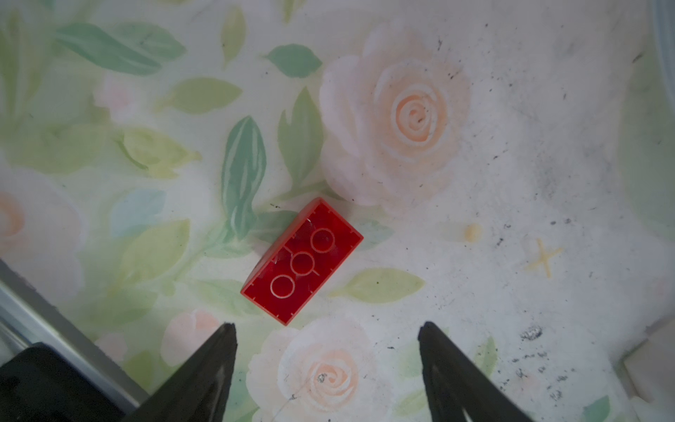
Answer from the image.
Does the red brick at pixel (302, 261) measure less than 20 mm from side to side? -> No.
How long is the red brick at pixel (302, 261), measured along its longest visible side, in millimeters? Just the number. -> 63
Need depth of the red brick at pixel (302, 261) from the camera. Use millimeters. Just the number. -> 125
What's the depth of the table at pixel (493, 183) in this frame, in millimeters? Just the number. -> 153
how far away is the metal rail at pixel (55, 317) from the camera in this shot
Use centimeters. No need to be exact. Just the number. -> 14
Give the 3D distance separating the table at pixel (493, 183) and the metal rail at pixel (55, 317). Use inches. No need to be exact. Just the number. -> 11
